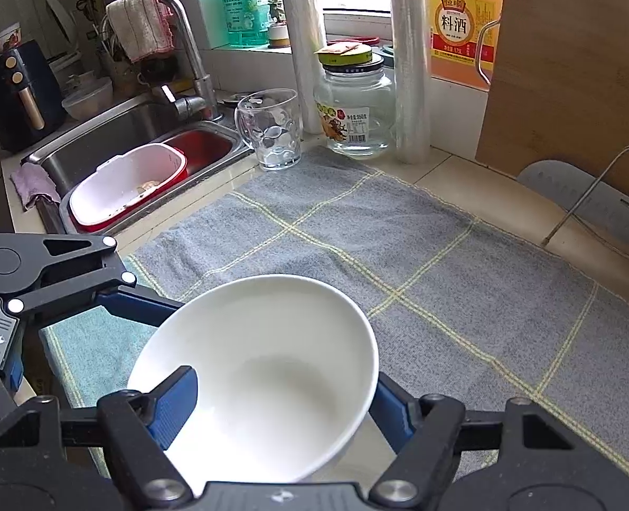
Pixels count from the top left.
Input: how far away is pixel (338, 333) from the camera in this shot
A) 68 cm B) 16 cm C) 33 cm D) 7 cm
Output: B
Input: Roughly how far is pixel (369, 6) from pixel (140, 425) in the actual scene?
A) 78 cm B) 114 cm
Output: A
Input: Determine whether pixel (140, 425) or pixel (73, 226) is closer to the camera.
A) pixel (140, 425) B) pixel (73, 226)
Output: A
Input: Depth of pixel (369, 6) from the viewer?
A) 64 cm B) 32 cm C) 16 cm D) 129 cm
Output: A
Input: Compared to pixel (68, 387), how much farther from the lens is pixel (91, 58)?
A) 44 cm B) 85 cm
Output: B
Input: Please compute the straight-line distance between pixel (338, 333) and pixel (91, 58).
A) 237 cm B) 150 cm C) 60 cm D) 95 cm
Output: B
